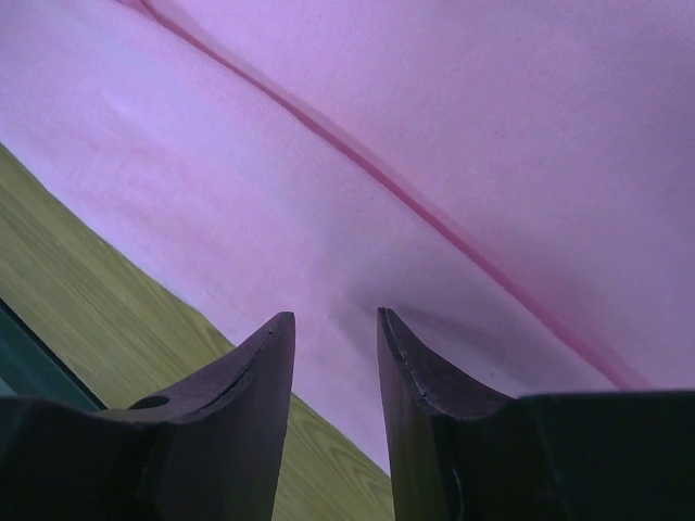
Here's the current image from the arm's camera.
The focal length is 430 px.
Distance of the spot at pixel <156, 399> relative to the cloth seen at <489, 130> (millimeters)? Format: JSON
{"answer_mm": 105}
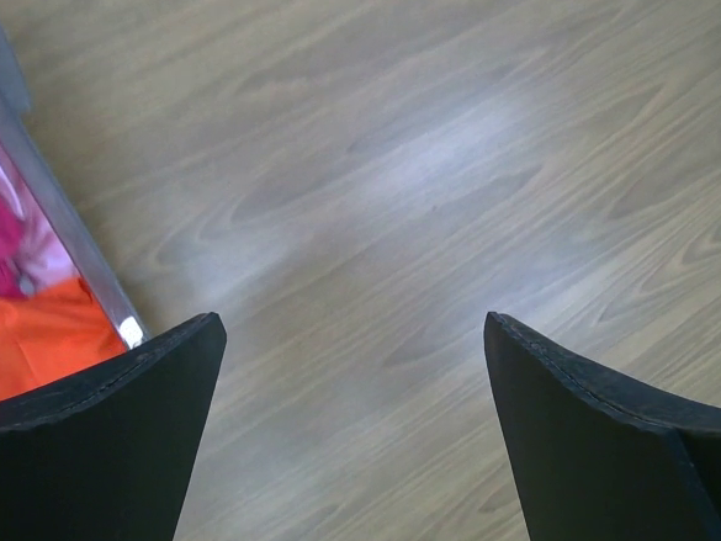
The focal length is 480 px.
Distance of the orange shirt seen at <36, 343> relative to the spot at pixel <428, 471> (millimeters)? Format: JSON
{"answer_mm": 270}
